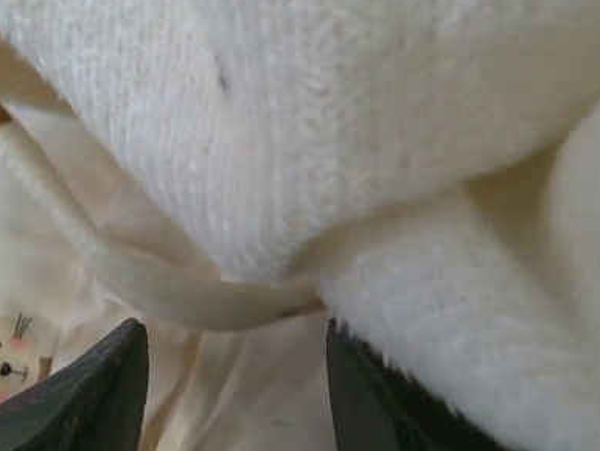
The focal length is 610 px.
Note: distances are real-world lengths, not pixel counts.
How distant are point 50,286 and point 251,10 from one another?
128 mm

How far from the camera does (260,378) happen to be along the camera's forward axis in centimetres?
16.4

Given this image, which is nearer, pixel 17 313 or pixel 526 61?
pixel 526 61

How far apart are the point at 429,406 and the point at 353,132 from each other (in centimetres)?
5.2

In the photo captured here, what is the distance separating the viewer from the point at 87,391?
94 millimetres

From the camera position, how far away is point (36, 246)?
0.16 m

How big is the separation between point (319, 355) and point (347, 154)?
107 millimetres

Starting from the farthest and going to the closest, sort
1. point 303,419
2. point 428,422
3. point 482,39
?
point 303,419, point 428,422, point 482,39

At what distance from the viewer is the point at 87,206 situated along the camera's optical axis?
16.7 centimetres

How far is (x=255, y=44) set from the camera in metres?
0.06

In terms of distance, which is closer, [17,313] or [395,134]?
[395,134]

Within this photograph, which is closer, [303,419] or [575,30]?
[575,30]

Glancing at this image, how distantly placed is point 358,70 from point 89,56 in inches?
1.07

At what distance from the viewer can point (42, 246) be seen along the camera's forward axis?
6.38 inches

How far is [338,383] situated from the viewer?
0.437 ft

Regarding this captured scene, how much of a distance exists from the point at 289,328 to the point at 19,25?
0.387ft

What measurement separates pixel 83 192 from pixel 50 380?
7.9cm

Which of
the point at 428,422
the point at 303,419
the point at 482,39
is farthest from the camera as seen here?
the point at 303,419

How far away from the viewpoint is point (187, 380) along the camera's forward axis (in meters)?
0.17

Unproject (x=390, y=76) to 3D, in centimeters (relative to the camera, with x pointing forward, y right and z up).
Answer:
(5.4, 0.8, 1.3)

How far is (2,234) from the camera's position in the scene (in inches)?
6.39

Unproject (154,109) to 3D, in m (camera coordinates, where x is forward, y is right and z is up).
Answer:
(0.061, -0.015, 0.012)

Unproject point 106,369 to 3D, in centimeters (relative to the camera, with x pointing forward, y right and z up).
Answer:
(10.4, -3.4, -2.5)
